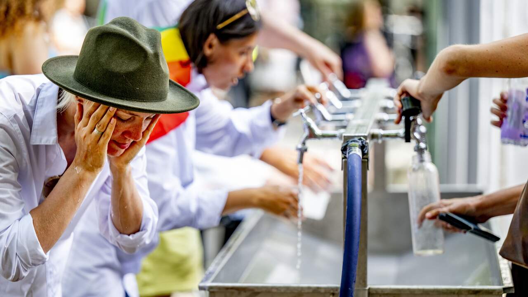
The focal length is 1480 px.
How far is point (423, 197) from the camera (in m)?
2.881
